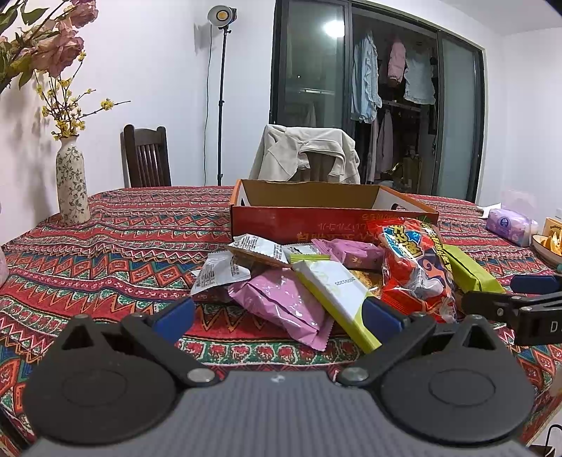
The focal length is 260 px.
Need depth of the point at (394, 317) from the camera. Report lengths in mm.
102 millimeters

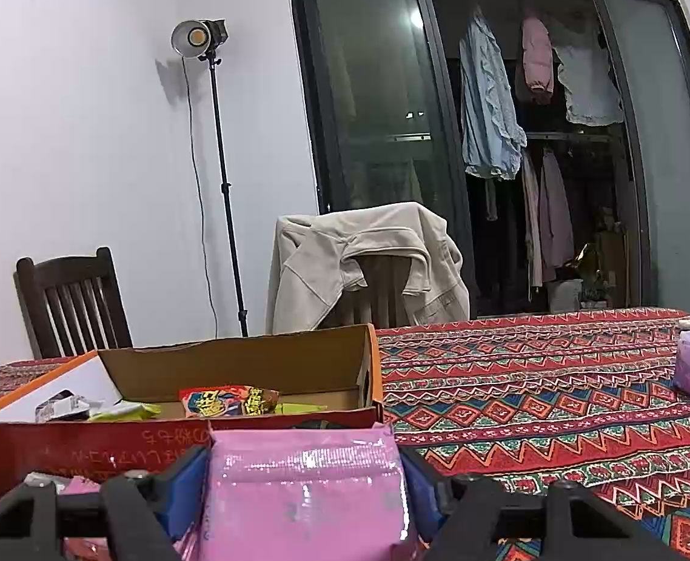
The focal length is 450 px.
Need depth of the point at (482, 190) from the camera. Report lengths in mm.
3090 millimeters

